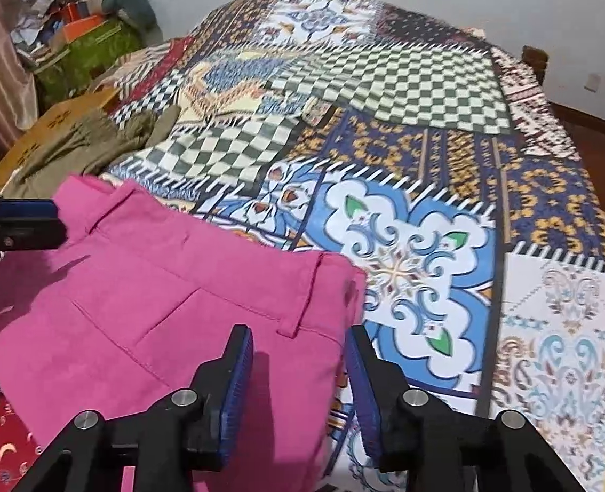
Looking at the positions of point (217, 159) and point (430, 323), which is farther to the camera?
point (217, 159)

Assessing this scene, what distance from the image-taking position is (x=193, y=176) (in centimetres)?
26.5

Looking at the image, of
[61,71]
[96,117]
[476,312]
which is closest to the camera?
[476,312]

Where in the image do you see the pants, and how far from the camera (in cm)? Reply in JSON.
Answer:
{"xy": [156, 308], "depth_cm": 15.0}

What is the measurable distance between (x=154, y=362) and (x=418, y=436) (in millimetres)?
114

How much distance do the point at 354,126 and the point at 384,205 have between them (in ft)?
0.404

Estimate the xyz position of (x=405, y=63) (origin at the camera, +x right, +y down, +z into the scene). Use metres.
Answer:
(0.138, -0.244, 0.377)

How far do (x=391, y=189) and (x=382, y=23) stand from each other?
0.412 m

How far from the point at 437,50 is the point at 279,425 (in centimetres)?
48.5

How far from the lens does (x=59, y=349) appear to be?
5.12 inches

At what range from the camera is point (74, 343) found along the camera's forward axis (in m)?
0.133

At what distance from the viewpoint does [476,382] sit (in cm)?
15.2

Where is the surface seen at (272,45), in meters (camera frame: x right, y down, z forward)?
(-0.047, -0.329, 0.467)

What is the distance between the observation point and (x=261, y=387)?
4.87 inches

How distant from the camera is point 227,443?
0.067 m

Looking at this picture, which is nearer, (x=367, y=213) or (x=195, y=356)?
(x=195, y=356)

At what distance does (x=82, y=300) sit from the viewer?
15.1cm

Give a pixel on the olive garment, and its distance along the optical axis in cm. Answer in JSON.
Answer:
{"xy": [92, 143], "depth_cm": 37.9}

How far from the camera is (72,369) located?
12.4cm
